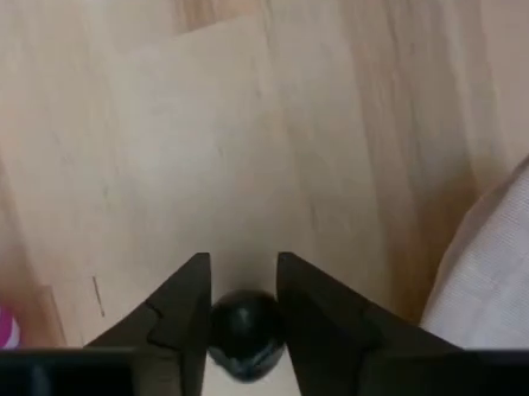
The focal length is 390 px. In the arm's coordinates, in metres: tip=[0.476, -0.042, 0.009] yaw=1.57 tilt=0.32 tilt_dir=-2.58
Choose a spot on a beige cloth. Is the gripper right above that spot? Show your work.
Beige cloth: pixel (512, 259)
Spot straight below the gripper: (252, 259)
Error right in the picture ≈ 0.062 m
Error up in the picture ≈ 0.007 m
Picture right, in the arm's axes = (cos(yaw), sin(yaw)) = (cos(1.57), sin(1.57)) = (0.001, 1.000)
Picture up, in the arm's axes = (-sin(yaw), cos(yaw)) = (-1.000, 0.001)
Move = error right × picture right + error up × picture up = 0.062 × (0.001, 1.000) + 0.007 × (-1.000, 0.001) = (-0.007, 0.062) m
Target = tip + move = (0.476, -0.042) + (-0.007, 0.062) = (0.469, 0.020) m
Length of the move = √((-0.007)² + 0.062²) = 0.062 m
Lined up (within 0.02 m)? 0.062 ≥ 0.02, so no
